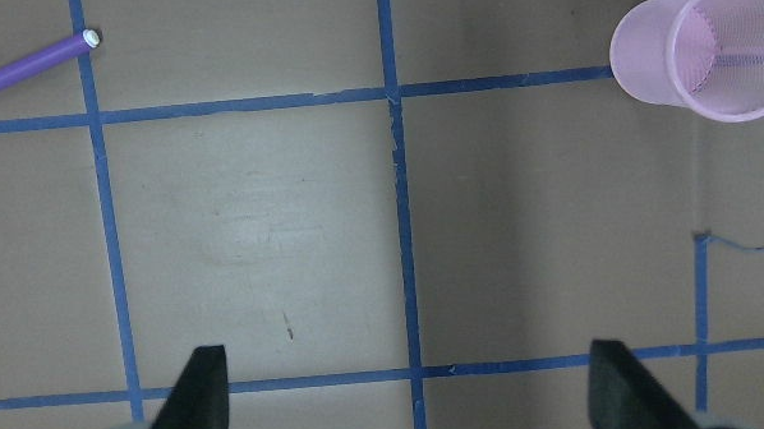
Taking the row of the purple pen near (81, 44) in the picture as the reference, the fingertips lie below it.
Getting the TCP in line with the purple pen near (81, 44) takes 227 mm left and 99 mm up.
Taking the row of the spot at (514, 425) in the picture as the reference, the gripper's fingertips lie above it.
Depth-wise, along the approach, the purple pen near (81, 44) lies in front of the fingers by 305 mm.
